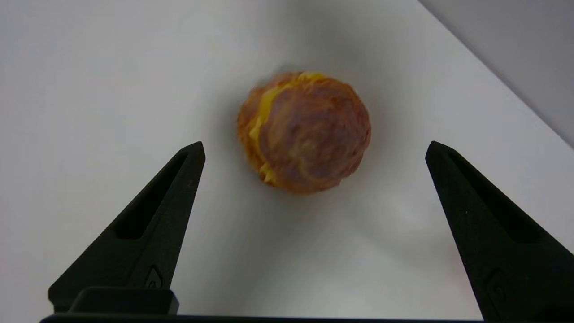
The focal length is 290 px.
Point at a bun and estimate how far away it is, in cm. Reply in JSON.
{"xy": [305, 133], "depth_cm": 14.5}
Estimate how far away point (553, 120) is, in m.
0.213
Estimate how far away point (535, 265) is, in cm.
6.5
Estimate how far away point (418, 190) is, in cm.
21.3
